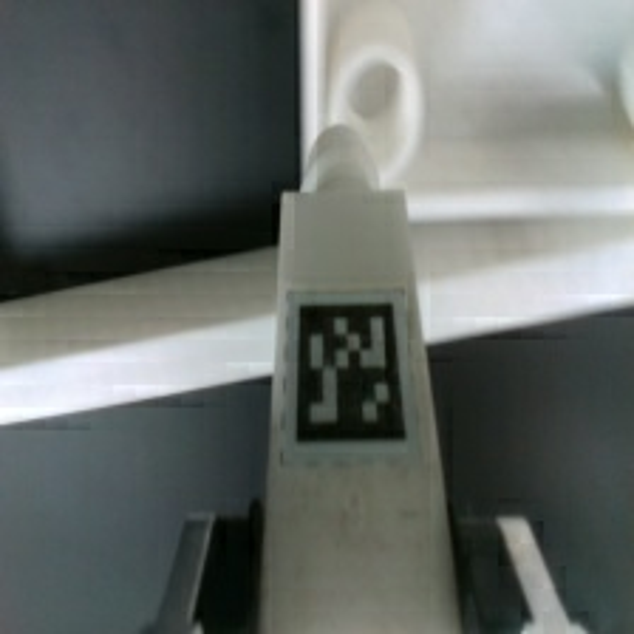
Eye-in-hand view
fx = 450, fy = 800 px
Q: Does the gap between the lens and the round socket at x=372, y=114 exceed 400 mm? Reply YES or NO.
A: NO
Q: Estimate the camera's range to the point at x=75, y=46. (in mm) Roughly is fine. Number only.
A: 180
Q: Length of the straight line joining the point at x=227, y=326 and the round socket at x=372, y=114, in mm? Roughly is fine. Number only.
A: 81
